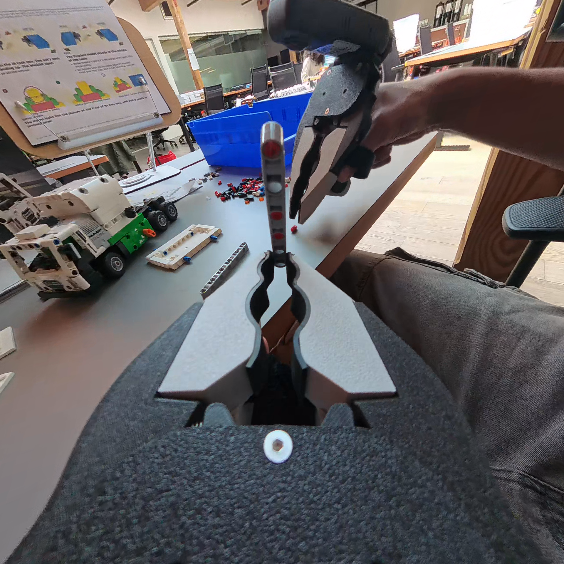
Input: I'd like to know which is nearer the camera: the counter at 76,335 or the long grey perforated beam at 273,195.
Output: the long grey perforated beam
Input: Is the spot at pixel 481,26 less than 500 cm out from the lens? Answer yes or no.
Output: yes
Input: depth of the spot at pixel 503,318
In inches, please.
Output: 11.4 in
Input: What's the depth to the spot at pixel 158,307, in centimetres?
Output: 23.5 cm
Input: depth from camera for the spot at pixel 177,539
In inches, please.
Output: 1.5 in
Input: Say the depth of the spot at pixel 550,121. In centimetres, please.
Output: 20.7 cm
